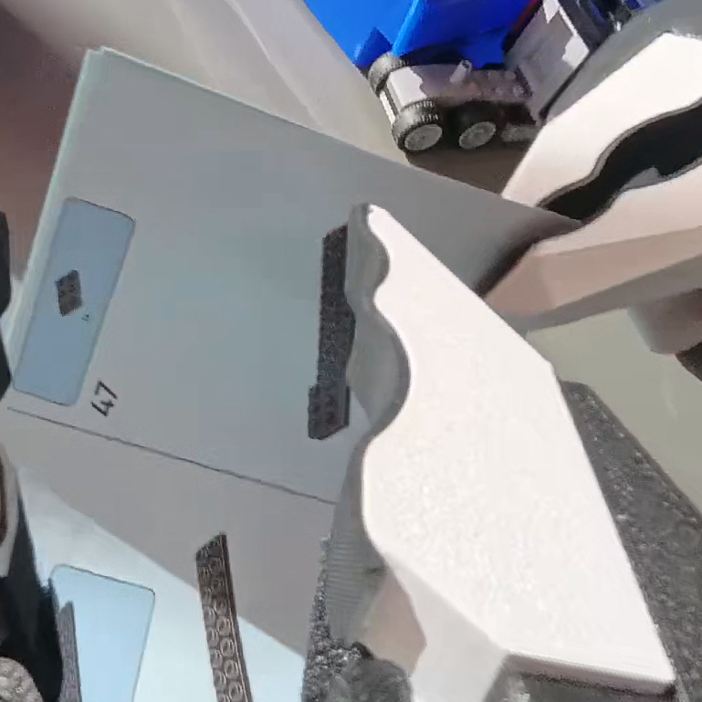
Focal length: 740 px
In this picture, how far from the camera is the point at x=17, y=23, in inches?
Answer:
10.2
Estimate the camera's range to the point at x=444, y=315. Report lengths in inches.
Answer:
4.2
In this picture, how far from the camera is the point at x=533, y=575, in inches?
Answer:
3.0
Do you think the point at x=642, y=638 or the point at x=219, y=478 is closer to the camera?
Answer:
point at x=642, y=638
